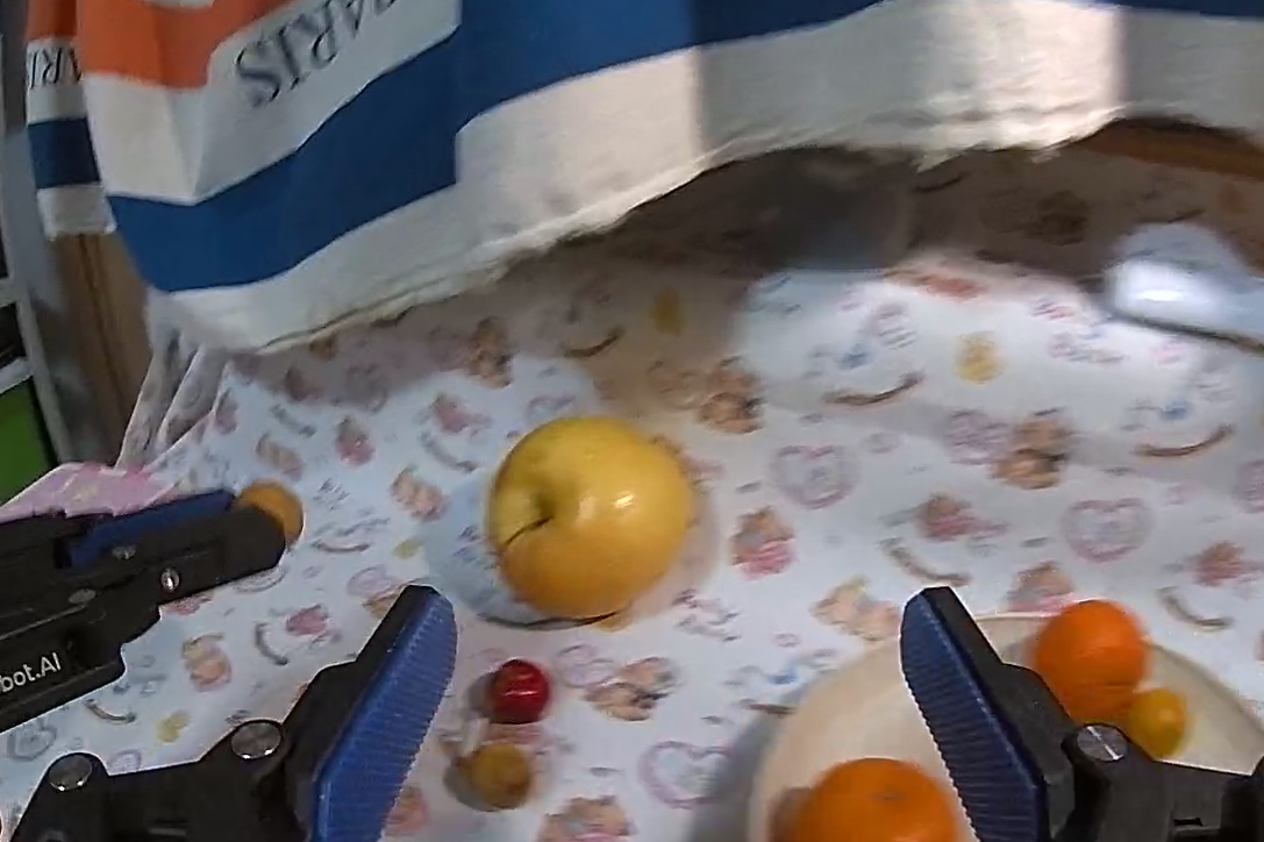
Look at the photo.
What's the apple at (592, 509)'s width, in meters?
The physical width of the apple at (592, 509) comes out to 0.09m.

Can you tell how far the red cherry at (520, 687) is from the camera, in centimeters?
From where the picture was taken, the red cherry at (520, 687) is about 25cm away.

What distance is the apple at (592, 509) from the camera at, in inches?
Along the camera's viewing axis, the apple at (592, 509) is 11in out.

